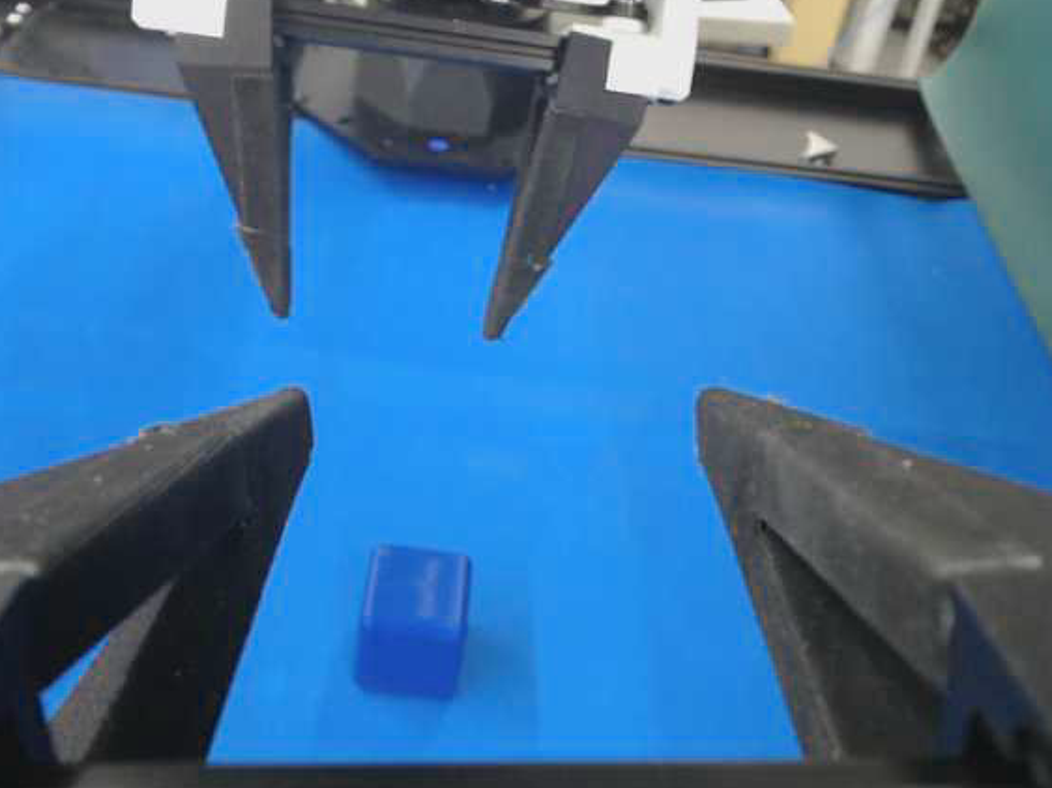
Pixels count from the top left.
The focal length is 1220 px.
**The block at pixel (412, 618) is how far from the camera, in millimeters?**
Around 428 mm.

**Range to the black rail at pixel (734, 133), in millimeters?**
Around 862 mm.

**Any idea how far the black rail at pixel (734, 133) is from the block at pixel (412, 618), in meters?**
Around 0.537 m.

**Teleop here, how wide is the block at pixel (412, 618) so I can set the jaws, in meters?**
Around 0.037 m.

